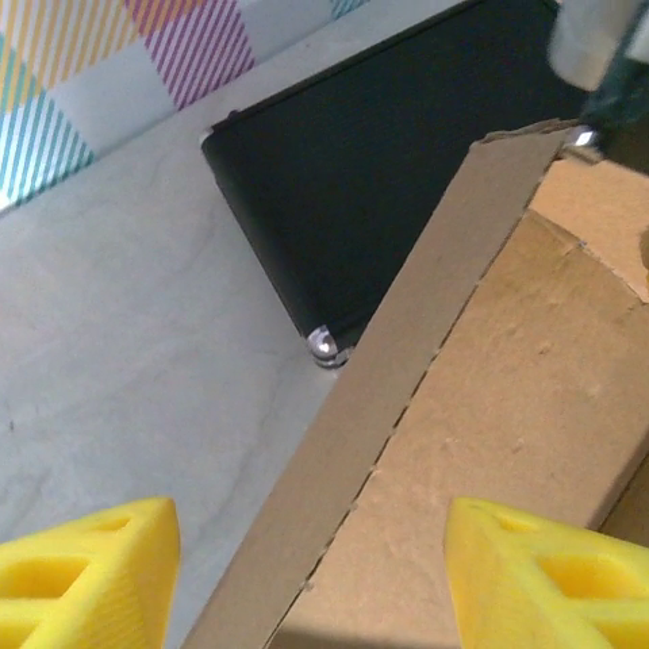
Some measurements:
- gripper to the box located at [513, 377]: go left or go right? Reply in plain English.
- Aligning the TCP with the box located at [513, 377] requires a shift to the right.
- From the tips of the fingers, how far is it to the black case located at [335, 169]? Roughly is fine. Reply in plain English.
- Measured from the fingertips, the black case is 13 in away.
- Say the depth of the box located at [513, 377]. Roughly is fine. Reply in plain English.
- From the lens, the box located at [513, 377] is about 6 in away.
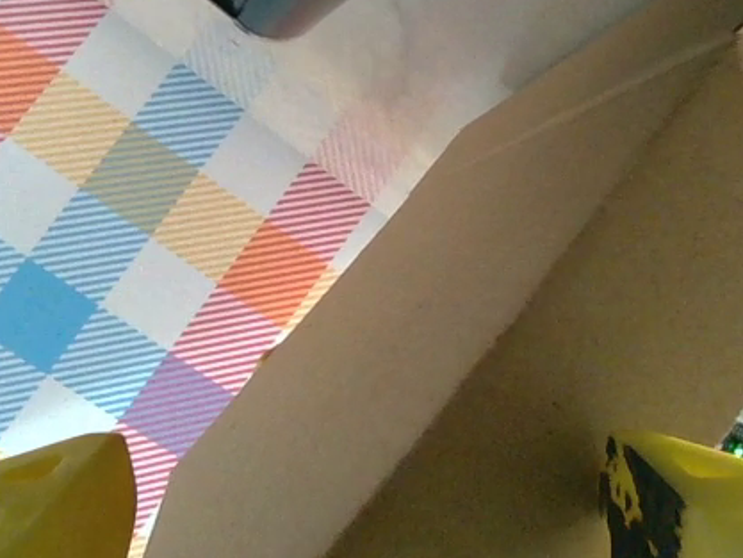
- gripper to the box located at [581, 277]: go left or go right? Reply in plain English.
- Aligning the TCP with the box located at [581, 277] requires a shift to the right.
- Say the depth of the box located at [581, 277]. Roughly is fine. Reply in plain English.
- From the lens, the box located at [581, 277] is about 4 in away.
